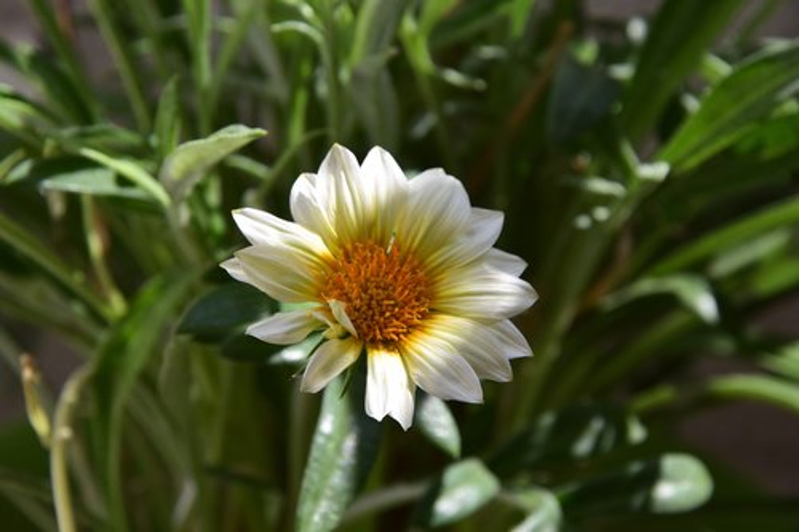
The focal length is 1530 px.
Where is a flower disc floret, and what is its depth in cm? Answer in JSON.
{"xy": [379, 291], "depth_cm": 31.2}
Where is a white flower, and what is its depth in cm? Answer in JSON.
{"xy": [389, 280], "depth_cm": 31.5}
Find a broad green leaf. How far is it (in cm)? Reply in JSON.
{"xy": [568, 438], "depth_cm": 42.7}
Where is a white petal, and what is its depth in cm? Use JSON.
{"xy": [483, 293], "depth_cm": 31.1}
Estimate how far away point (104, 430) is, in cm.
40.7
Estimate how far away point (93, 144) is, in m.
0.368
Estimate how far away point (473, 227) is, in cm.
31.4
